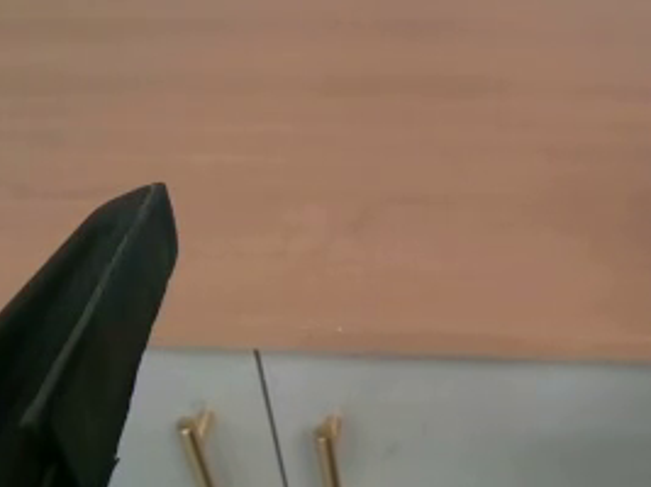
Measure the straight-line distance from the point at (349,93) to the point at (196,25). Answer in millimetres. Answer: 199
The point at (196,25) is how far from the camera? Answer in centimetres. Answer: 74
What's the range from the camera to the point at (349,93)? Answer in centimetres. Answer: 63
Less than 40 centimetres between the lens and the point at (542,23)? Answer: No.
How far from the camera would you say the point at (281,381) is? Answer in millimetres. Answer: 466
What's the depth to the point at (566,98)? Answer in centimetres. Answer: 60
